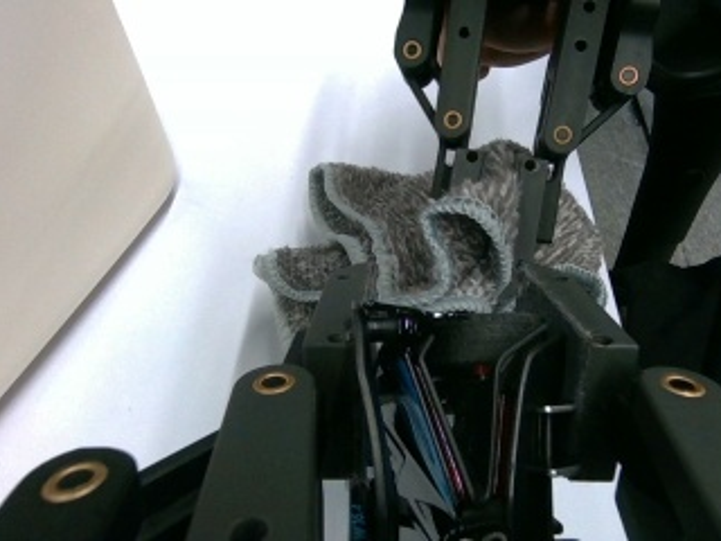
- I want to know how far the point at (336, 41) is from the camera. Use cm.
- Roughly 35.5cm.
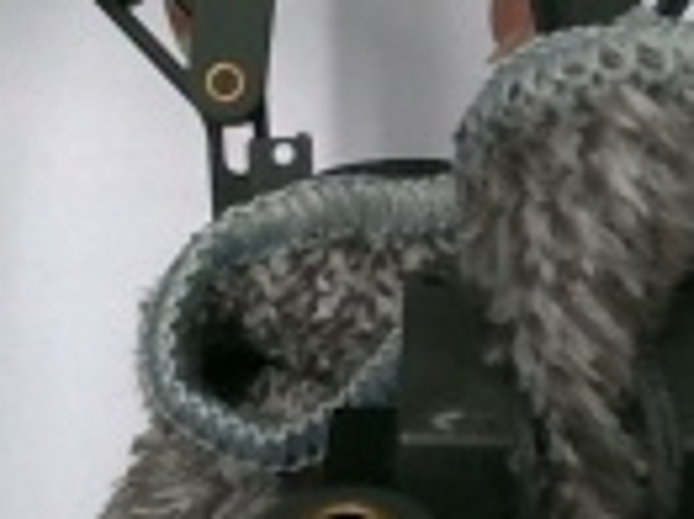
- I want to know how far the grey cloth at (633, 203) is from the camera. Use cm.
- Roughly 8.4cm.
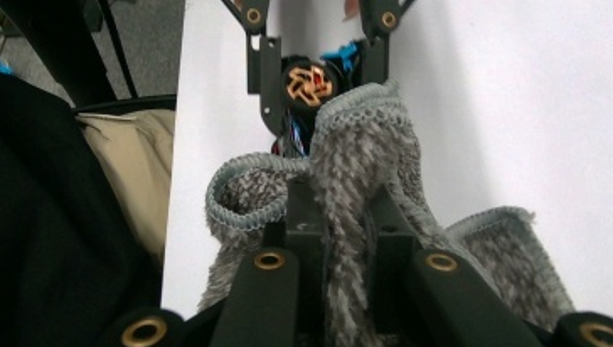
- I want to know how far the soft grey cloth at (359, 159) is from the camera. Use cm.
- Roughly 8.5cm.
